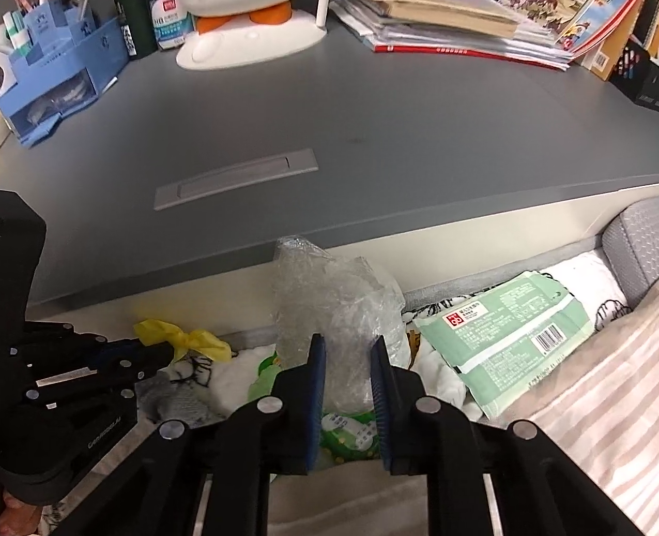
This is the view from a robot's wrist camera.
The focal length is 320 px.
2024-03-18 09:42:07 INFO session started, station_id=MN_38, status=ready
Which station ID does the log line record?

The station ID recorded is MN_38.

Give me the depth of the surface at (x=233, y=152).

18.3 cm

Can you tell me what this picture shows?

A pair of black gripper jaws is held over crumpled plastic and green packaging lying on fabric beside a dark grey desk with papers and a blue organizer on it.

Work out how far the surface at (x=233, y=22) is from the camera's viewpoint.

24.9 cm

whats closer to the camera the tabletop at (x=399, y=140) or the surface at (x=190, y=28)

the tabletop at (x=399, y=140)

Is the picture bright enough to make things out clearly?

Yes, it's fairly well lit

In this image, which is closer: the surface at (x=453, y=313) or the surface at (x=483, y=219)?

the surface at (x=483, y=219)

